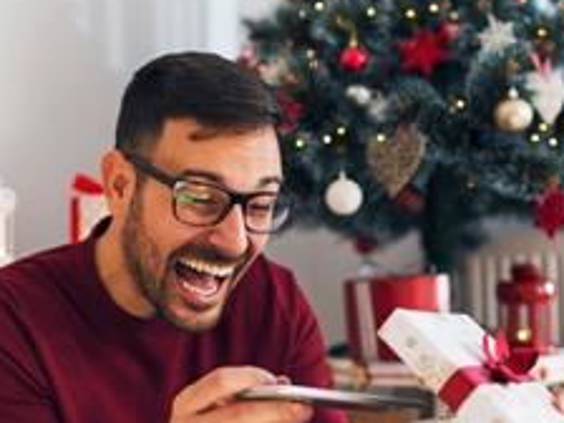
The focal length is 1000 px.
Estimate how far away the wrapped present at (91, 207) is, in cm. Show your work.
Opposite edges: (81, 172), (81, 240)
Real size ≈ 10.7 cm
Size in the image = 240 − 172 = 68 px
Distance from the camera = focal length × real size / size in the image = 1000 × 10.7 / 68 = 157.4 cm
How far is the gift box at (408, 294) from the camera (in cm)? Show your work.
Opposite edges: (343, 306), (450, 306)
Real size ≈ 19.4 cm
Size in the image = 450 − 343 = 107 px
Distance from the camera = focal length × real size / size in the image = 1000 × 19.4 / 107 = 181.3 cm
